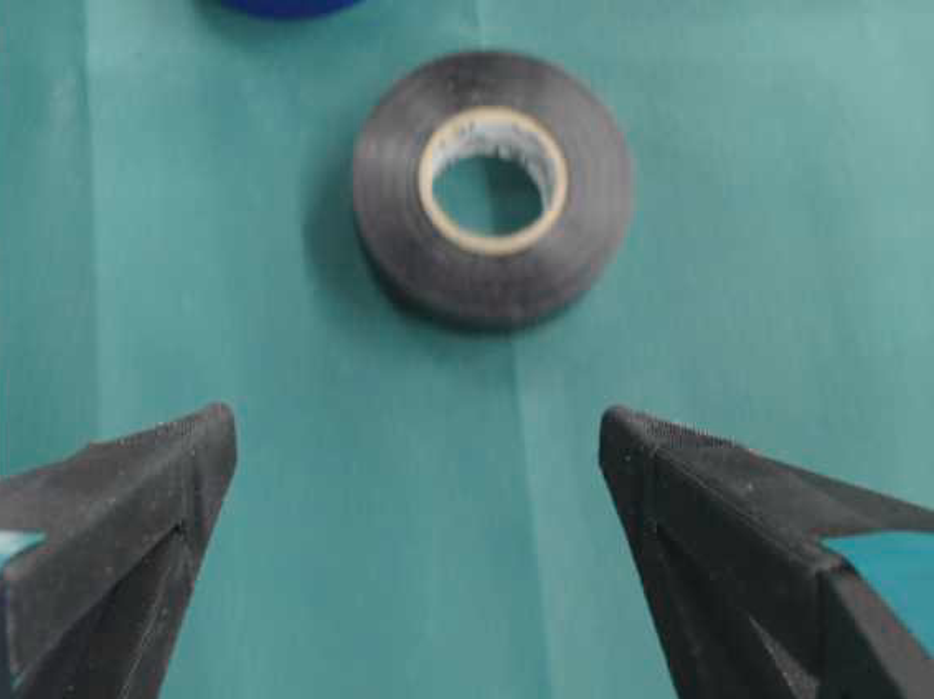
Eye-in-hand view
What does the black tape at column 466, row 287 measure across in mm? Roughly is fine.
69 millimetres
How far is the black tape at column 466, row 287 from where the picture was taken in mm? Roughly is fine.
256 millimetres
